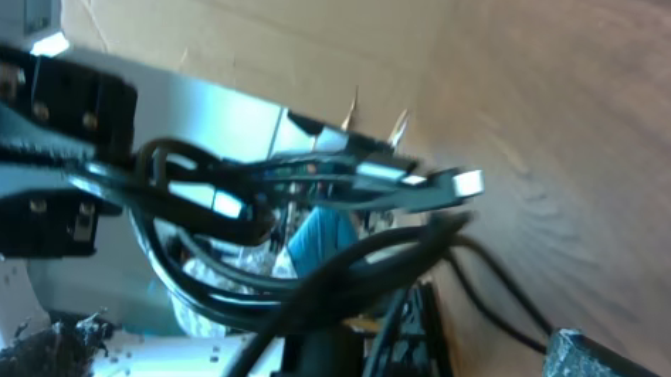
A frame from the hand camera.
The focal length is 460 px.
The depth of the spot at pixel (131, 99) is 23.4 cm.
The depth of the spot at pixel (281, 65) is 86.2 cm.
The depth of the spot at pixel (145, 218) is 15.9 cm.
